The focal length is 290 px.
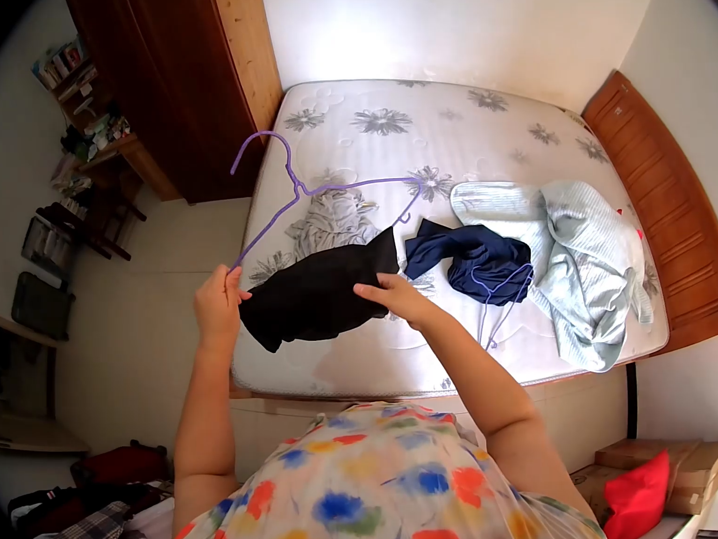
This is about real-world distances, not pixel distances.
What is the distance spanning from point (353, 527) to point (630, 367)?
83.63 inches

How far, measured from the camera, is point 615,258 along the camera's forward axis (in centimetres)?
85.9

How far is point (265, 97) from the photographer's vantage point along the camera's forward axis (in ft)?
4.32

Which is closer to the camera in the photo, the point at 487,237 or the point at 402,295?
the point at 402,295

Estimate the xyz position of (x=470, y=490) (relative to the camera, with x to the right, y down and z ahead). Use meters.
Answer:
(0.100, 0.203, 0.190)

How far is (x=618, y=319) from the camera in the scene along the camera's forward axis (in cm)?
79.7

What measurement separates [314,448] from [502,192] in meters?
1.30

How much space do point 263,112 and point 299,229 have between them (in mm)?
810

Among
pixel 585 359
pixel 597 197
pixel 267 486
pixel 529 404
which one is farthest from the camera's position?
pixel 597 197

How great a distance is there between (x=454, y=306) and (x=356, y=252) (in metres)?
0.65

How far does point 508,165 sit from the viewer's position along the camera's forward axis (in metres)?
1.26

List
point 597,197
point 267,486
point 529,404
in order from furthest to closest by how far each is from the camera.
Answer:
point 597,197 > point 529,404 > point 267,486

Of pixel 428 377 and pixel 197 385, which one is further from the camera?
pixel 428 377

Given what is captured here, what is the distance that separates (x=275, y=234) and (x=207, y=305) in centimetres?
80.7

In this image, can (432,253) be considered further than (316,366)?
Yes

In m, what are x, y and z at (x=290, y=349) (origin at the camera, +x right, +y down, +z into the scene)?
(-0.234, 0.269, 0.929)

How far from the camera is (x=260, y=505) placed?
0.20 m

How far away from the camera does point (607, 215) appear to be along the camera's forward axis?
88.5 cm

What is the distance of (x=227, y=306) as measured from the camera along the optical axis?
13.92 inches

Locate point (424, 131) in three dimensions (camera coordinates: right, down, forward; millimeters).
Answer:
(337, -723, 1352)

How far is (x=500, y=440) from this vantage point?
30.5 cm

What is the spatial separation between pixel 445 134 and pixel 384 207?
1.944ft

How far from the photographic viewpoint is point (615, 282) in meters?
0.83
